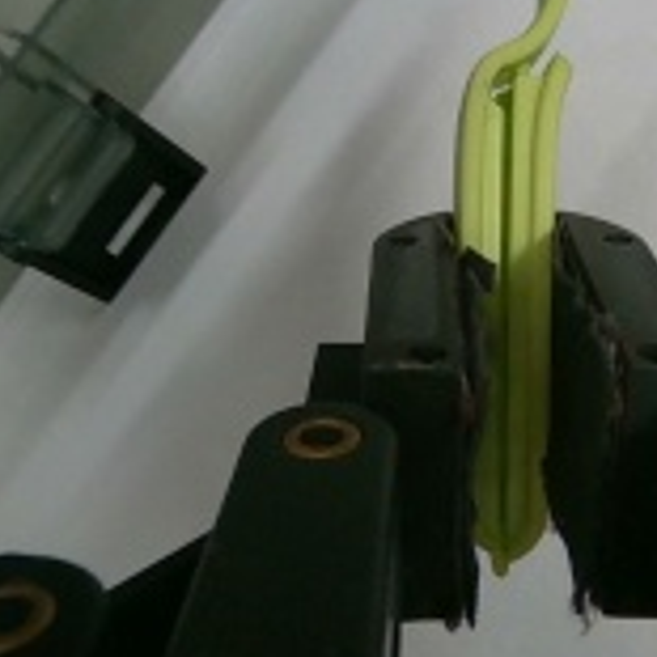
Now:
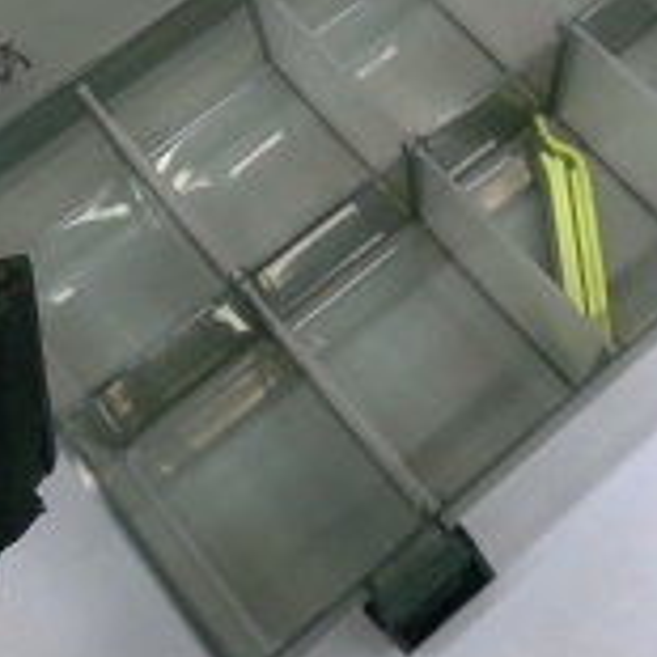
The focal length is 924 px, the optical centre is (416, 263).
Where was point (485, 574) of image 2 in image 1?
[184, 165]
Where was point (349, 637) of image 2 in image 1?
[48, 307]
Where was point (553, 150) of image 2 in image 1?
out of view
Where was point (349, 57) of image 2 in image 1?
out of view
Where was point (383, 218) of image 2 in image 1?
out of view
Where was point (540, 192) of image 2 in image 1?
out of view
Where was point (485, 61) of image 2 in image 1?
out of view
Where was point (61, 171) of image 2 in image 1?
out of view
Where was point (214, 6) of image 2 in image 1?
out of view
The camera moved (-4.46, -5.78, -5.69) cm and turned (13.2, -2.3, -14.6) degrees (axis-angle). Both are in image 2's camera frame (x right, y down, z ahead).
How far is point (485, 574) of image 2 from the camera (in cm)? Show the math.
Same point in image 1: (184, 165)
Lens distortion: small
Without the rotation = (184, 165) rotated by (-13.2, 2.3, 14.6) degrees = (229, 326)
Disparity in x = 229 - 485 = -256 px
Pixels from centre = 229 - 416 = -187 px
Depth = (focal length * move right - pixels from centre * move ahead) / disparity = (924 * (-4.46) - (-187) * (-5.69)) / (-256) = (-4121.04 - 1064.03) / (-256) = -5185.07 / (-256) = 20.3 cm
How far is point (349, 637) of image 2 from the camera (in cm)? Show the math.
Same point in image 1: (48, 307)
Lens distortion: small
Without the rotation = (48, 307) rotated by (-13.2, 2.3, 14.6) degrees = (55, 429)
Disparity in x = 55 - 349 = -294 px
Pixels from centre = 55 - 416 = -361 px
Depth = (focal length * move right - pixels from centre * move ahead) / disparity = (924 * (-4.46) - (-361) * (-5.69)) / (-294) = (-4121.04 - 2054.09) / (-294) = -6175.13 / (-294) = 21.0 cm
